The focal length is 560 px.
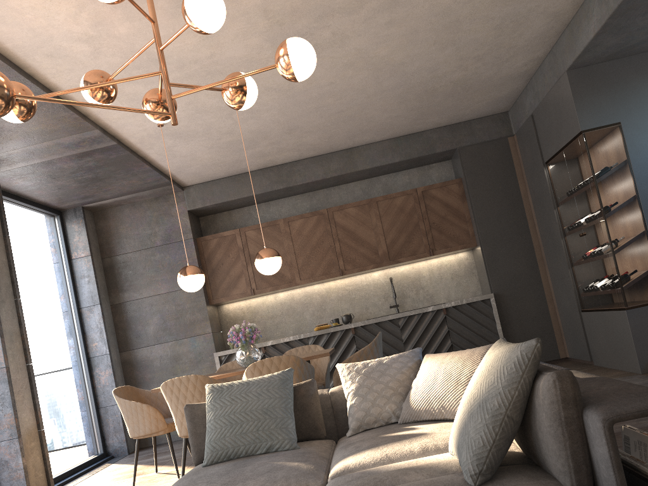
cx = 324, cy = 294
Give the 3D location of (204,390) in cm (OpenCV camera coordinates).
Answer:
(-86, 69, 402)

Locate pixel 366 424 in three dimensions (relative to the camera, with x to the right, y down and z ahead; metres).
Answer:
(0.23, 0.70, 2.98)

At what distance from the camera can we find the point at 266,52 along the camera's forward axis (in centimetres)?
417

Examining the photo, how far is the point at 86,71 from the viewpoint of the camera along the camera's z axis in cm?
390

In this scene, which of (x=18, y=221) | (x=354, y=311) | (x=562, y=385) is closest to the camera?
(x=562, y=385)

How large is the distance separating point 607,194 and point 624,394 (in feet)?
12.6

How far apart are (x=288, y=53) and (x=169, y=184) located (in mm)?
4458

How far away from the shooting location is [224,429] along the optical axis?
2.97 m

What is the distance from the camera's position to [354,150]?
6.84m

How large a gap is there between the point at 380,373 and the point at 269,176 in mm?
4349

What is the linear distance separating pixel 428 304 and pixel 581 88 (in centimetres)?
308

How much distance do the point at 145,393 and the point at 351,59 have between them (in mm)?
3413

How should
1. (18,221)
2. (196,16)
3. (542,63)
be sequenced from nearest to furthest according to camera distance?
(196,16) → (542,63) → (18,221)

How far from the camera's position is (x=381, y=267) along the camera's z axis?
6.89 m

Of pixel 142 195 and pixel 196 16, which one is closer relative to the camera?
pixel 196 16

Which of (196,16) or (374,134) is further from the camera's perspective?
(374,134)

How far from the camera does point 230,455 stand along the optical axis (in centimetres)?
292

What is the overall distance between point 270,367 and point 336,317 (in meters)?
3.31

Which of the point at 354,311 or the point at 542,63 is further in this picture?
the point at 354,311

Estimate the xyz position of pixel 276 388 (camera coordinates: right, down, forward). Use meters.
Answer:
(-0.26, 0.52, 3.07)

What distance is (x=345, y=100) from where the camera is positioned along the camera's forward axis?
5.36 meters

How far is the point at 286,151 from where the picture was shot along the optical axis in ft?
21.3

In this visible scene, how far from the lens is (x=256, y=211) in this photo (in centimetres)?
739
